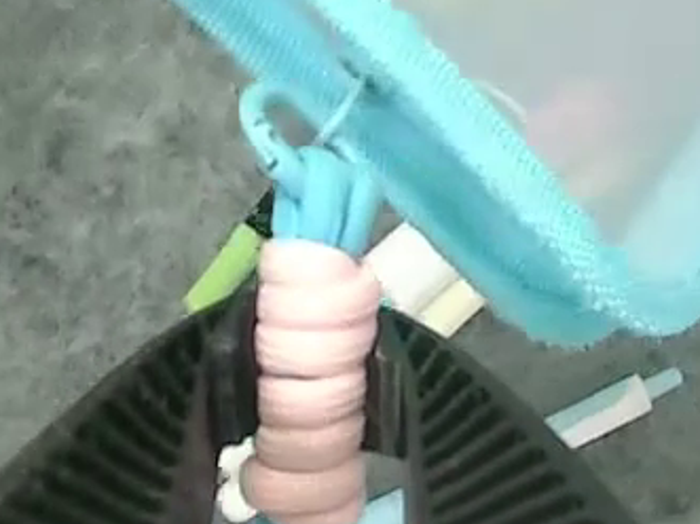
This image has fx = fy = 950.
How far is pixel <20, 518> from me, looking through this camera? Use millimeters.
92
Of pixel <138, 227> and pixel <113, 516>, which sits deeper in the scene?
pixel <138, 227>
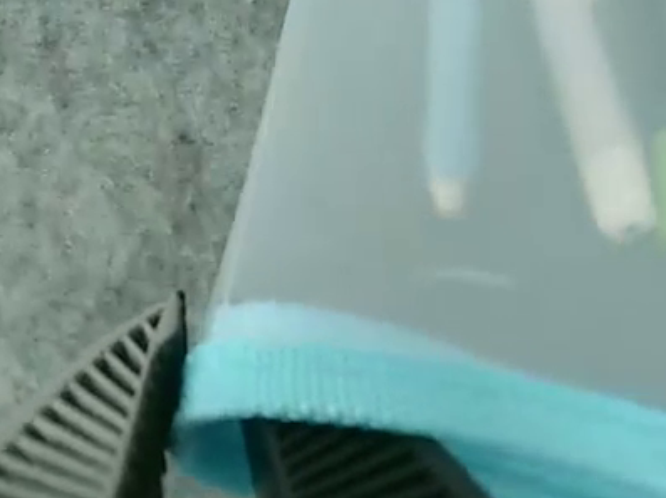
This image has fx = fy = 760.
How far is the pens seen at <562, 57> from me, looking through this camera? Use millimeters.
176
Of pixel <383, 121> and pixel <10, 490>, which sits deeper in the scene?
pixel <383, 121>
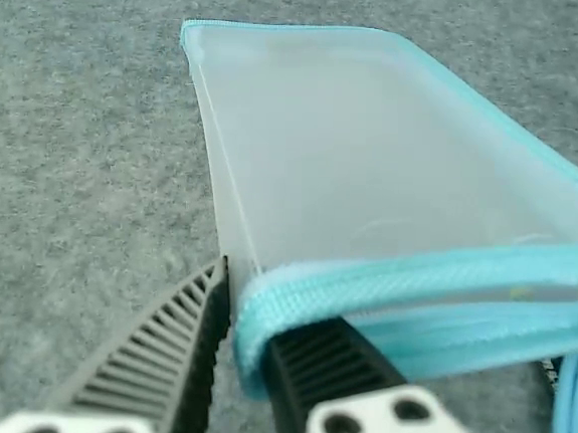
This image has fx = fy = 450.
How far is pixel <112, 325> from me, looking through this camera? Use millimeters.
207
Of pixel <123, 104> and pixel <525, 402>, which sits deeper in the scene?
pixel <123, 104>
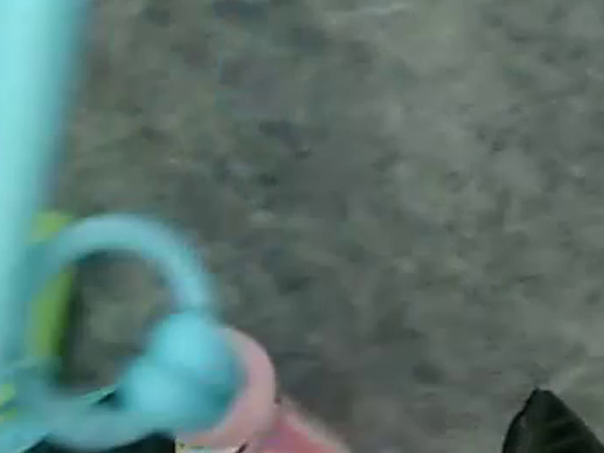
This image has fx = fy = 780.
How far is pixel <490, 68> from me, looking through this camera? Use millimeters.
163
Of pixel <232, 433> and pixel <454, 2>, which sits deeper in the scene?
pixel <454, 2>
